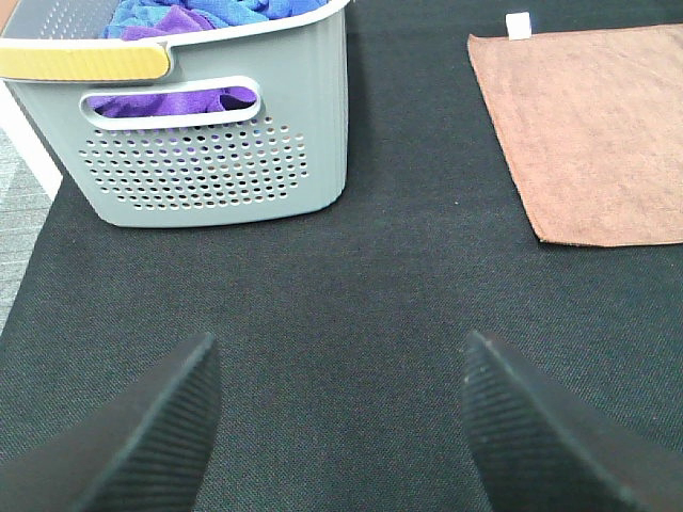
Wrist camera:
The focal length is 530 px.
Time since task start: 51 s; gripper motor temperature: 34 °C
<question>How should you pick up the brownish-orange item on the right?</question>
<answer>Pinch an edge or corner and lift gently</answer>
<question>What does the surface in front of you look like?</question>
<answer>Black, woven-looking fabric</answer>
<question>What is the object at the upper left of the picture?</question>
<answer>It is a grey plastic laundry basket with cloths in it.</answer>
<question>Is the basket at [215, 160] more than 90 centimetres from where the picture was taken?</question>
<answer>nope</answer>
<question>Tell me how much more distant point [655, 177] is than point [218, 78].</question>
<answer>about 14.0 centimetres</answer>
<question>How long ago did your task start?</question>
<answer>Your task started 51 seconds ago.</answer>
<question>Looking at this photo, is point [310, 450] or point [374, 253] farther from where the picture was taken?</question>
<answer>point [374, 253]</answer>
